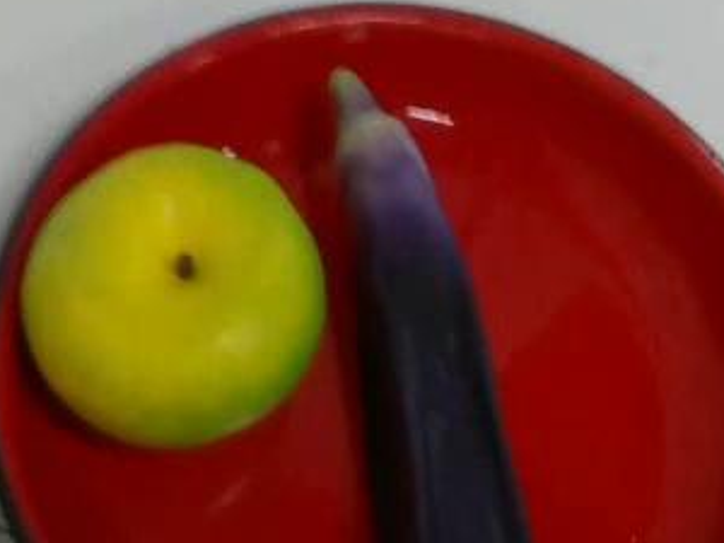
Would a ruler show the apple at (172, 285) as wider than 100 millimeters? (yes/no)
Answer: no
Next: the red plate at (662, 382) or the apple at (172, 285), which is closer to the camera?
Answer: apple
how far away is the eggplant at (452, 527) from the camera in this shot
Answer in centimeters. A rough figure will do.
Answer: 39
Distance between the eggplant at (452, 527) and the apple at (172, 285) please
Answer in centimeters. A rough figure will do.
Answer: 10
